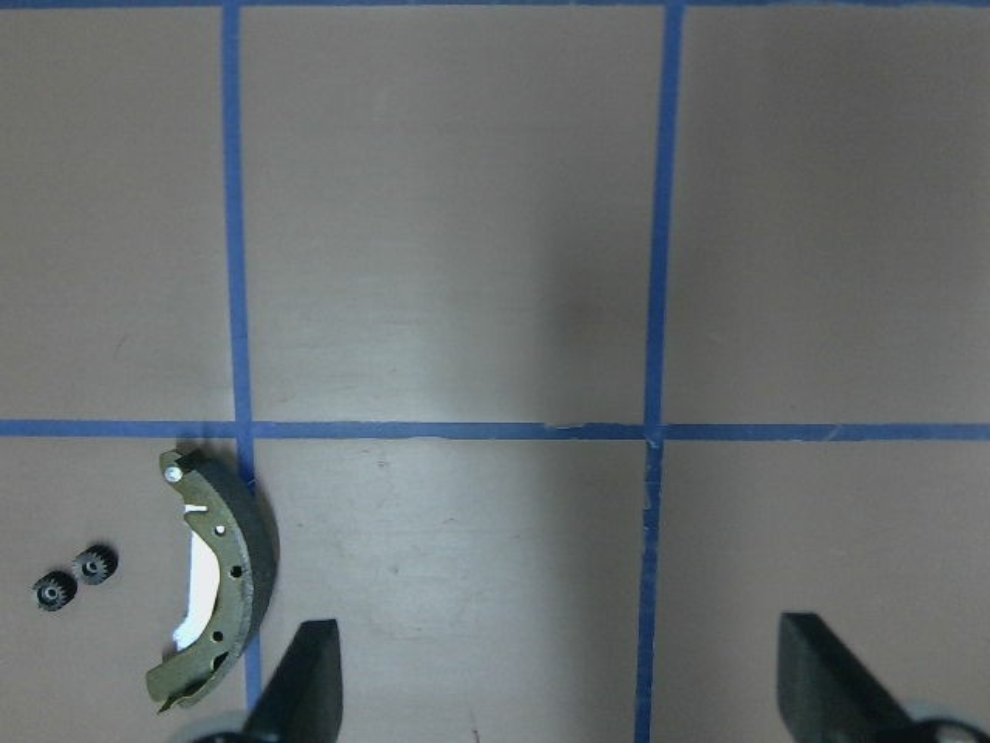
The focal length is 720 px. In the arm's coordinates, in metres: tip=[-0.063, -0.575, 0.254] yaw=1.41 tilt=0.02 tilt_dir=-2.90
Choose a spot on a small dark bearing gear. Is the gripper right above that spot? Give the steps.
Small dark bearing gear: at (56, 588)
Where the gripper would land: (528, 431)
Error right in the image ≈ -0.285 m
Error up in the image ≈ -0.090 m
Image right, in the arm's axes = (cos(yaw), sin(yaw)) = (cos(1.41), sin(1.41)) = (0.160, 0.987)
Image up, in the arm's axes = (-sin(yaw), cos(yaw)) = (-0.987, 0.160)
Move = error right × image right + error up × image up = -0.285 × (0.160, 0.987) + (-0.090) × (-0.987, 0.160) = (0.043, -0.296) m
Target = tip + move = (-0.063, -0.575) + (0.043, -0.296) = (-0.020, -0.871) m
Length of the move = √(0.043² + (-0.296)²) = 0.299 m
Lined up (within 0.02 m)? 0.299 ≥ 0.02, so no
